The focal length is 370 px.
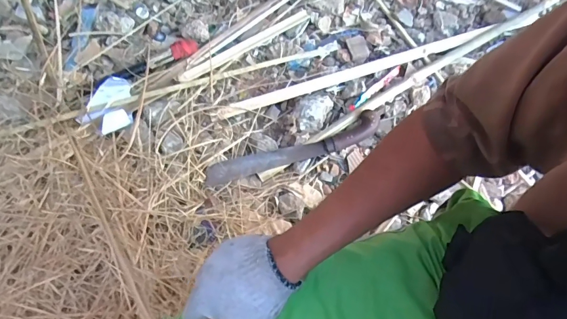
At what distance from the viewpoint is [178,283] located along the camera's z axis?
0.674 meters

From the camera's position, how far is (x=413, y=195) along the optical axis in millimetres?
381

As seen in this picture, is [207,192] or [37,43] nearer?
[207,192]

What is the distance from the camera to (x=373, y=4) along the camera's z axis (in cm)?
103.0

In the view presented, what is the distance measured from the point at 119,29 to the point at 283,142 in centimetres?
53.8

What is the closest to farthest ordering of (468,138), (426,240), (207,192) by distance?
(468,138)
(426,240)
(207,192)

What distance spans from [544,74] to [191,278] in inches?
24.62

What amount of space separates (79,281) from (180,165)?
287mm

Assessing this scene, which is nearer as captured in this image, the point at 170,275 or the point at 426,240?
the point at 426,240

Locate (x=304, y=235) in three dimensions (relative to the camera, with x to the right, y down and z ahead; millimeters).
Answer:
(22, 79, 388)

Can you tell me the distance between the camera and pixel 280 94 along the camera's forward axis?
877 millimetres

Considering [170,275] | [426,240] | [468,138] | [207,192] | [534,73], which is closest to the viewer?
[534,73]

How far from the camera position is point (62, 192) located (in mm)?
738

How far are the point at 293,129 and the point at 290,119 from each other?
26 mm

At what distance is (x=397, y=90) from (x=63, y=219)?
30.19 inches

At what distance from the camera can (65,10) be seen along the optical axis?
3.355 feet

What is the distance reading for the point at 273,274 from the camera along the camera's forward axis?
37.4cm

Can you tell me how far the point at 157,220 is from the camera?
0.717 m

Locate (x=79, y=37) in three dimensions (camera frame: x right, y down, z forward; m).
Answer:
(-0.525, -0.313, 0.957)

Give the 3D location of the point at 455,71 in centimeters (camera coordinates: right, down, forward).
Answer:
(42.0, -21.4, 91.2)

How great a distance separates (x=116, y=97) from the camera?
84.3 centimetres

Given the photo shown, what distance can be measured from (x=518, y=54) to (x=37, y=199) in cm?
83.7
